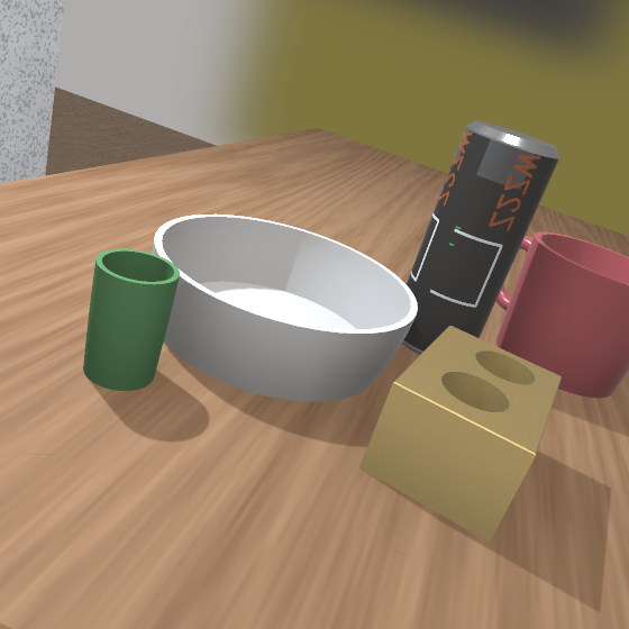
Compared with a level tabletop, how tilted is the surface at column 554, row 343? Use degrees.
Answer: 85 deg
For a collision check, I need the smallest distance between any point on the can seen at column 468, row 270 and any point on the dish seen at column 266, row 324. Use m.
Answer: 0.013 m
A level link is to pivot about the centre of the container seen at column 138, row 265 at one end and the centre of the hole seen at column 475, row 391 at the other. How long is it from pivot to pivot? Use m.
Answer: 0.145 m
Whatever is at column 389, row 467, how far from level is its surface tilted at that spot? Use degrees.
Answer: 90 deg
